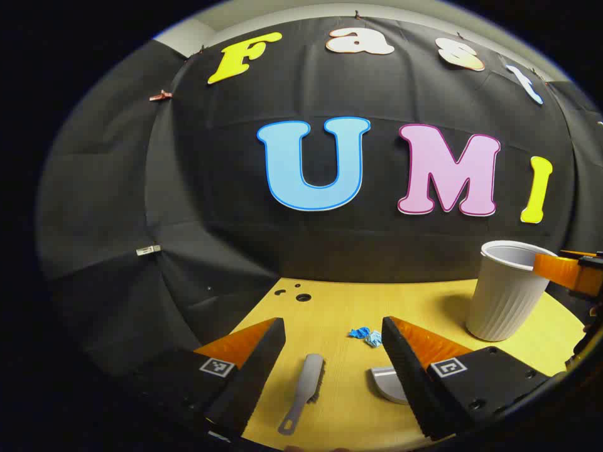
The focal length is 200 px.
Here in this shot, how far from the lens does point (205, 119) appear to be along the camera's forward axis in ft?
1.903

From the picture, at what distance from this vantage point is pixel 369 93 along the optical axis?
43.5 centimetres

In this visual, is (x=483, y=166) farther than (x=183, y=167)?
No

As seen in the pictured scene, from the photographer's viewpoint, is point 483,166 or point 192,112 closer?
point 483,166

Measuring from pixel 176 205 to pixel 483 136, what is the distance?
3.600ft

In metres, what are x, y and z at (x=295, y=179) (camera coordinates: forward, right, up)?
(0.593, -0.021, 0.158)

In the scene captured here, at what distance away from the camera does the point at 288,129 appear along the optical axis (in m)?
0.536

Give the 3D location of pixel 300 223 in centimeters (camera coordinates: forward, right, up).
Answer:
(65.6, -0.4, 1.0)

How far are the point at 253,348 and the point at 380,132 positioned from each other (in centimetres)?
59.7

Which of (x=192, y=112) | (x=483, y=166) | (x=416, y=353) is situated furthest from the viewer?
(x=192, y=112)

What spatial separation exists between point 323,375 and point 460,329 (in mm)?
403

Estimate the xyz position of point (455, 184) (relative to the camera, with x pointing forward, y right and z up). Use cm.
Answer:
(46.4, 45.6, 15.0)

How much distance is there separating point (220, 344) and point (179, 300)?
0.707 m

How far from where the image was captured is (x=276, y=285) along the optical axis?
2.519 ft

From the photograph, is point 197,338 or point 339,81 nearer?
point 339,81

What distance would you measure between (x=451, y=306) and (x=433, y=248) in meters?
0.241

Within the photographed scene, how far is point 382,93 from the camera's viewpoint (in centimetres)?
42.5

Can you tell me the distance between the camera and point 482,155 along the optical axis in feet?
1.298

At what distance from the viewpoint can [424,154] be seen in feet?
1.523

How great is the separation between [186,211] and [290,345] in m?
0.636

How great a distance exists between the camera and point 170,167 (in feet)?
2.061

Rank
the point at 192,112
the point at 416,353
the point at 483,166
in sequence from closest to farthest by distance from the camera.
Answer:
the point at 416,353
the point at 483,166
the point at 192,112

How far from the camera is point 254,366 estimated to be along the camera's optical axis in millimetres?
92
